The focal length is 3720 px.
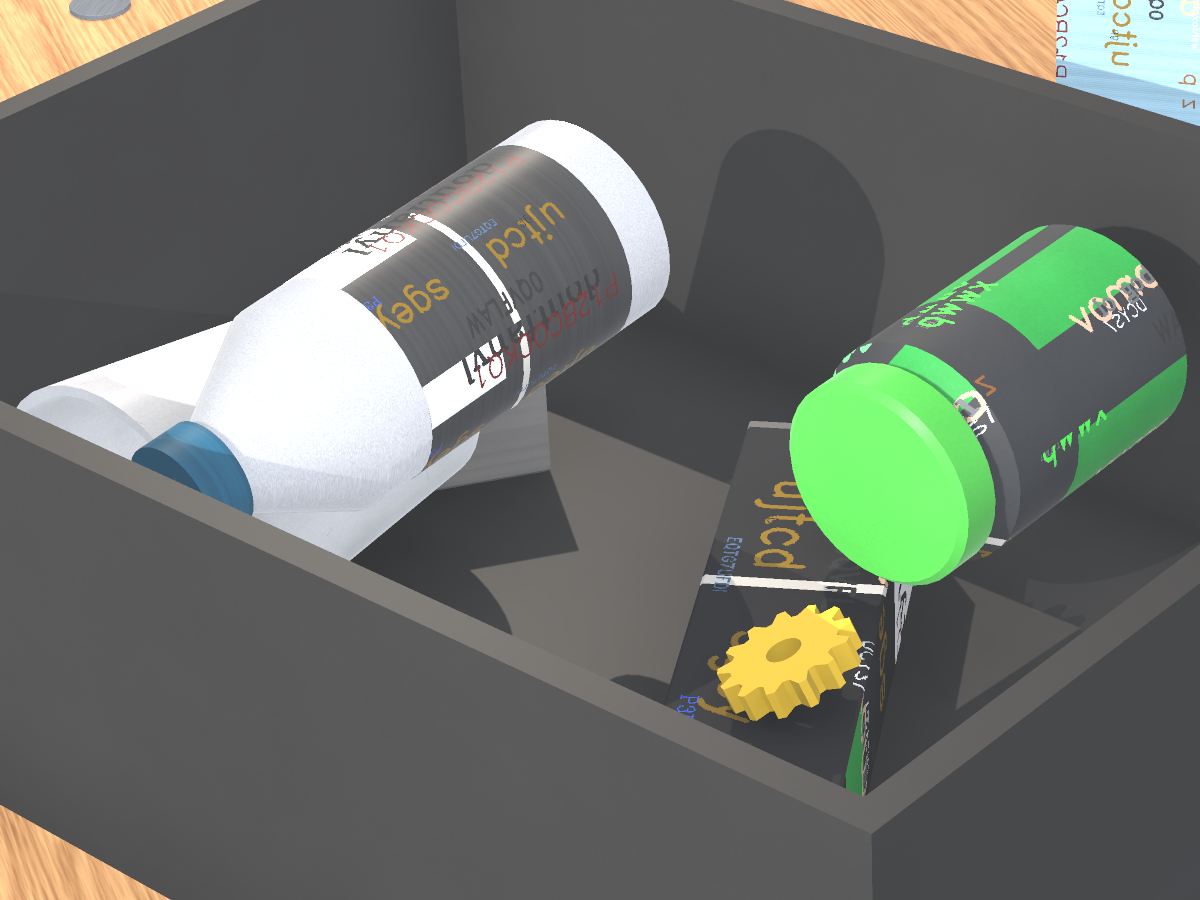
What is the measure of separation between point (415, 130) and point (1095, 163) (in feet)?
0.81

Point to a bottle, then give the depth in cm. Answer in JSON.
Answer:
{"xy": [423, 329], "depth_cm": 92.0}

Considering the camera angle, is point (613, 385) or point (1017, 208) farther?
point (613, 385)

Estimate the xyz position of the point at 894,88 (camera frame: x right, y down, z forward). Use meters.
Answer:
(0.082, -0.101, 1.041)

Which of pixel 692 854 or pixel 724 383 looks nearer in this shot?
pixel 692 854

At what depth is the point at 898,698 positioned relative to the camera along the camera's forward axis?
3.174ft

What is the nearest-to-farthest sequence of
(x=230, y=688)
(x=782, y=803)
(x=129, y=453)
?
(x=782, y=803)
(x=230, y=688)
(x=129, y=453)

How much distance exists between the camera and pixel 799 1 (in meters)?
1.36

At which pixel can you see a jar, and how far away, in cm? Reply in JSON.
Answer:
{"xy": [988, 404], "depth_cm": 92.3}

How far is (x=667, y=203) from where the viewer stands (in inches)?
44.25

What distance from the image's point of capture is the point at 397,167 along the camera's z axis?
1155 mm

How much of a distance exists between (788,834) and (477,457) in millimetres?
342

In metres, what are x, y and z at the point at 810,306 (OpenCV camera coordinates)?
(0.062, -0.042, 1.101)

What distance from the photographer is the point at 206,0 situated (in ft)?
4.56

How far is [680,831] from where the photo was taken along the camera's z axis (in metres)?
0.76

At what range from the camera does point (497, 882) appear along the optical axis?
815 millimetres

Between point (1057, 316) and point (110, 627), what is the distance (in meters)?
0.25

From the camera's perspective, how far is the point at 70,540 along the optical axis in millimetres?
876

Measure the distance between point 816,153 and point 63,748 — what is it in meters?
0.29
